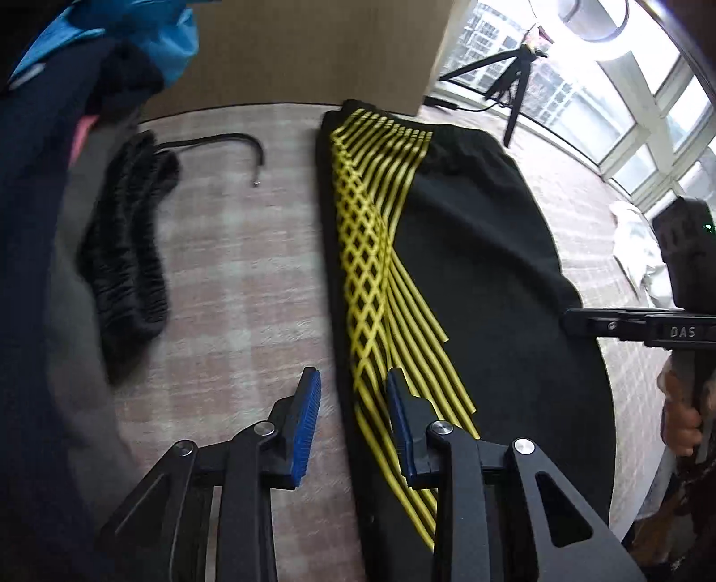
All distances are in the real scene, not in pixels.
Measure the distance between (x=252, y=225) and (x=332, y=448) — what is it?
14.7cm

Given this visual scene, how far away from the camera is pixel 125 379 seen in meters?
0.11

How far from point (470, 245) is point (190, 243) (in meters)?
0.20

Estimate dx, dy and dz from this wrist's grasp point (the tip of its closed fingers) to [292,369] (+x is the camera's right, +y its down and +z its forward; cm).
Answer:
(-3.3, 0.1, 1.1)

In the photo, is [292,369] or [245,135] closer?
[292,369]

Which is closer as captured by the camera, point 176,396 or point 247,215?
point 176,396

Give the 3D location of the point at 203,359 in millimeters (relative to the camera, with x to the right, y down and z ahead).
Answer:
(-82, 31, 130)

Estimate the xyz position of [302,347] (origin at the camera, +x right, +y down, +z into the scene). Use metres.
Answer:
(-0.029, 0.025, 0.148)

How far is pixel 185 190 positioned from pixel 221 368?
142 mm

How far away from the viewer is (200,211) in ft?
0.55

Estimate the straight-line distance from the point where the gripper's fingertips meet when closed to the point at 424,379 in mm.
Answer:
45

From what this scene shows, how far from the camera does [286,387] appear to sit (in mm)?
136

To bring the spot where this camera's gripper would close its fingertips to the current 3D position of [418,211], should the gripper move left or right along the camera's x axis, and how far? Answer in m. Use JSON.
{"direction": "right", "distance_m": 0.047}

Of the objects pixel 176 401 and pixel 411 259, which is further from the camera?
pixel 411 259

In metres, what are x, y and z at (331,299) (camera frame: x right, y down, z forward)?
(-0.014, -0.002, 0.161)

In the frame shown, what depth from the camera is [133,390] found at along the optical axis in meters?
0.11

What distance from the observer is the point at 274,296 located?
15.6cm

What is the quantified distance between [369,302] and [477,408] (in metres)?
0.10

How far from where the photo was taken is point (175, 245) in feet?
0.50

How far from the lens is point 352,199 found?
17.5 cm

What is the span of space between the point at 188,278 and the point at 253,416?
0.09m

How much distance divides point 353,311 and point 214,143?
20.3cm

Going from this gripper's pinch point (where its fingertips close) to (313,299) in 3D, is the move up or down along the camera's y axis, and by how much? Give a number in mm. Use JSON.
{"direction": "up", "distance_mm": 37}

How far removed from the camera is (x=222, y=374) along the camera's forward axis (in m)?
0.13

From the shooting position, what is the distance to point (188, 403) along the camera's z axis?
4.64 inches
